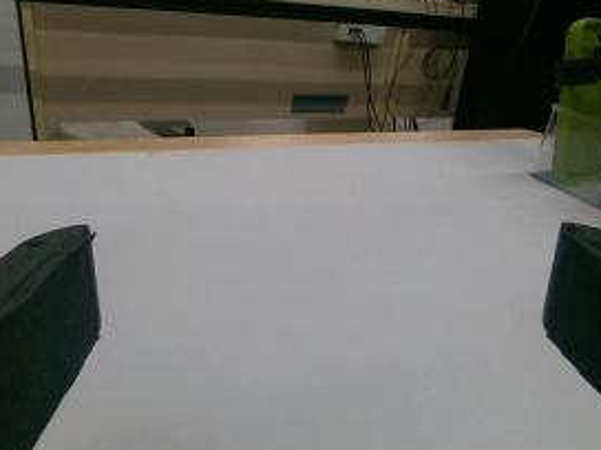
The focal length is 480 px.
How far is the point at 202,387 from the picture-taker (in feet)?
0.659

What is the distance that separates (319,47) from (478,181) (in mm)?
1210

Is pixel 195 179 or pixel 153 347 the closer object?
pixel 153 347

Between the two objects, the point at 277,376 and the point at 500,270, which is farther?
the point at 500,270

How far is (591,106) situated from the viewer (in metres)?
0.474

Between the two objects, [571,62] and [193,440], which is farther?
[571,62]

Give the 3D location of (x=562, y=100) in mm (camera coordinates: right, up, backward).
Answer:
(254, 122, -479)

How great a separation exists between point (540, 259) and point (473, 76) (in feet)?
4.472

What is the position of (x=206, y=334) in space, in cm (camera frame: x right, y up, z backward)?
(-4.5, -5.3, -22.9)

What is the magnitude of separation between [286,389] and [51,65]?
136.0cm

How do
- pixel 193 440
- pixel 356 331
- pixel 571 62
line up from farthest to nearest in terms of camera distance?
pixel 571 62 → pixel 356 331 → pixel 193 440

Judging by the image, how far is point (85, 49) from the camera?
128.0 cm

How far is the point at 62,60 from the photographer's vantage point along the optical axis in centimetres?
127.3

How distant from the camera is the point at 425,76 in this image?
1.768m

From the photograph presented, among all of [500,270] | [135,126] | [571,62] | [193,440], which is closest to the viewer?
[193,440]

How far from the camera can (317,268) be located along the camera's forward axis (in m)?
0.296

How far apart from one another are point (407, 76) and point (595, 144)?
138.2cm

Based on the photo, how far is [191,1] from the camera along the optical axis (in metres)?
1.040

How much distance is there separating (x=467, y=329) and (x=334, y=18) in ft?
3.600

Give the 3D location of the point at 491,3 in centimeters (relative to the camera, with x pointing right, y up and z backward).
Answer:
(57.0, 66.6, -145.2)

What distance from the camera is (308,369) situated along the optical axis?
219mm

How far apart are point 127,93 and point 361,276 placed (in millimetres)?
1300

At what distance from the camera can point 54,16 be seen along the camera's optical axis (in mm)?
1209
